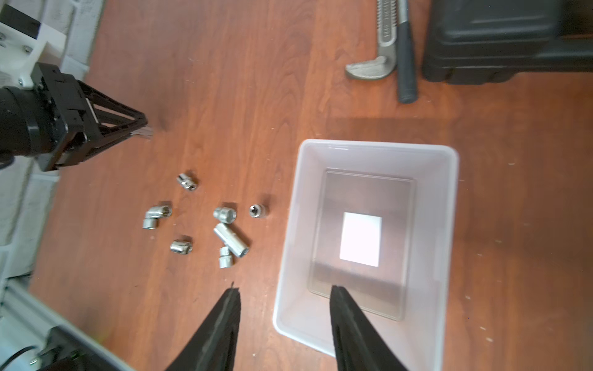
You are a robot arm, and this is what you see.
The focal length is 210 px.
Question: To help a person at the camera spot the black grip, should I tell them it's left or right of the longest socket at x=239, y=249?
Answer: right

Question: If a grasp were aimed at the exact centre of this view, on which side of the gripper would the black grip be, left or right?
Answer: right

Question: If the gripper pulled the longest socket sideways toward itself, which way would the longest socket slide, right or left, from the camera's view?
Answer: right

